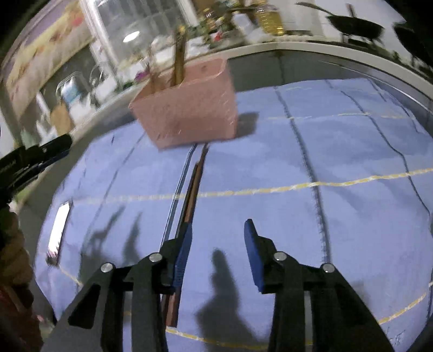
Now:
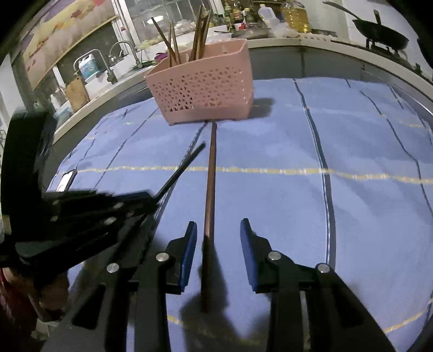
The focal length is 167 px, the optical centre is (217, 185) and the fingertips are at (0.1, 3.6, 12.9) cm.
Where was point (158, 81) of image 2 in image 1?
[144, 109]
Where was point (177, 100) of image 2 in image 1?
[165, 126]
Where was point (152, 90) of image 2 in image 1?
[138, 118]
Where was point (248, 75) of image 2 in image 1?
[231, 95]
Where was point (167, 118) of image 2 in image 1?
[156, 143]
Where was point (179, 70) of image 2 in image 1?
[163, 97]
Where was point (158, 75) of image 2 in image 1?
[143, 102]
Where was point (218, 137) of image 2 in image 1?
[207, 160]
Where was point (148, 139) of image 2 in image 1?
[141, 167]
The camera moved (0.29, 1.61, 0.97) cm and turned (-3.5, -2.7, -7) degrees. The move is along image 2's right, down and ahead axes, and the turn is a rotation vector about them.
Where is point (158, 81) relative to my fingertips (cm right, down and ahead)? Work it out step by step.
In image 1: (144, 109)
Lens distortion: too large to triangulate
Depth ≈ 21.2 cm
Right of the camera ≈ -9.2 cm
Down from the camera ≈ -16.2 cm
From the fingertips = (right, down, depth) - fingertips = (-9.2, -16.2, 21.2) - (0.1, 3.6, 12.9) = (-9.3, -19.8, 8.3) cm
Between the fingers? no
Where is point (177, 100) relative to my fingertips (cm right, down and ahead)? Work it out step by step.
In image 1: (165, 126)
Lens distortion: too large to triangulate
Depth ≈ 23.7 cm
Right of the camera ≈ -6.4 cm
Down from the camera ≈ -13.5 cm
From the fingertips = (right, down, depth) - fingertips = (-6.4, -13.5, 23.7) - (0.1, 3.6, 12.9) = (-6.5, -17.1, 10.8) cm
Between the fingers? no
